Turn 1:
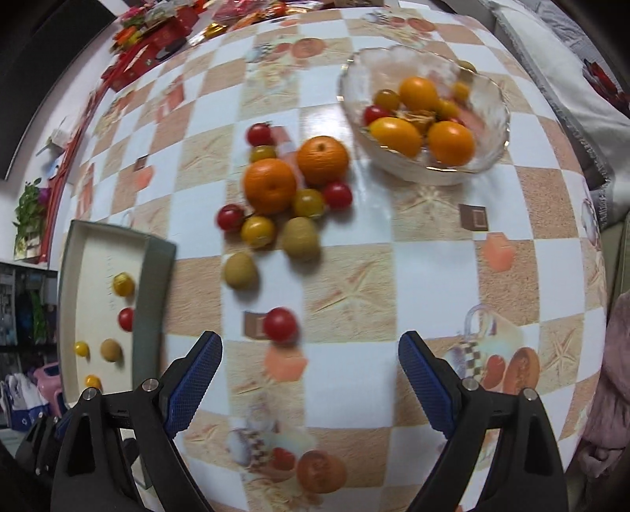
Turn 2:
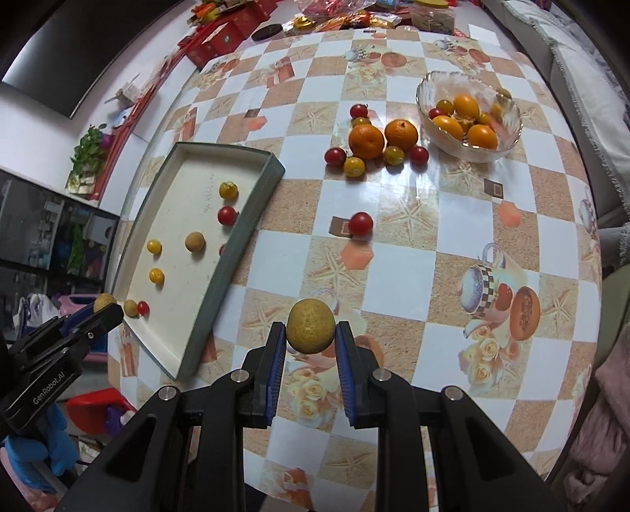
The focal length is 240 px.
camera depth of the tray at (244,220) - 0.250 m.
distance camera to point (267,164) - 0.242 m.
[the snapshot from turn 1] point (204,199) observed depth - 0.192 m.
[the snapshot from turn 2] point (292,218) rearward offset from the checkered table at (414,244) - 0.044 m.
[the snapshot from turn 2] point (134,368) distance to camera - 0.309 m.
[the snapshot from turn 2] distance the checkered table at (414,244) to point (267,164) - 0.173 m.
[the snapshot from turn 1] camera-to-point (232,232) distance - 0.182 m.
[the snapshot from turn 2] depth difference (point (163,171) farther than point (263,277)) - 0.059 m.
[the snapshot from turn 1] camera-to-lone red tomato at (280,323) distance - 0.148 m.
